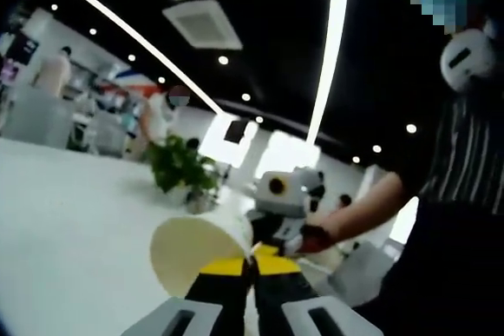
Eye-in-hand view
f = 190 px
What is the depth value of the potted plant at <185, 173>? No need to be exact. Reply in plain English. Answer: In this image, the depth of the potted plant at <185, 173> is roughly 77 cm.
To pick up the potted plant at <185, 173>, how wide is it across? No need to be exact. Reply in plain English. Answer: Width-wise, the potted plant at <185, 173> comes in at 24 cm.
